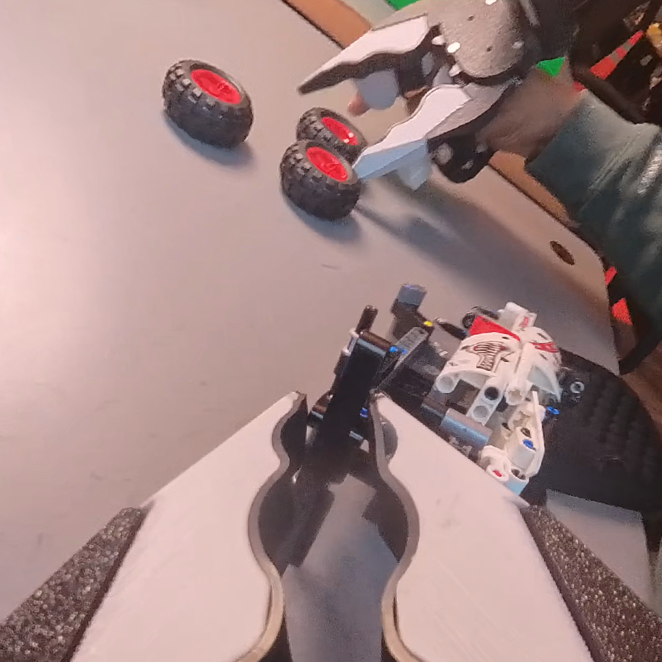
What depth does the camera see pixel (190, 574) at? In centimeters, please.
7.7 cm

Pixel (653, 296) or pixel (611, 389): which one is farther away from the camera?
pixel (653, 296)

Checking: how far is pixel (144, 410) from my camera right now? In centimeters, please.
22.4 cm

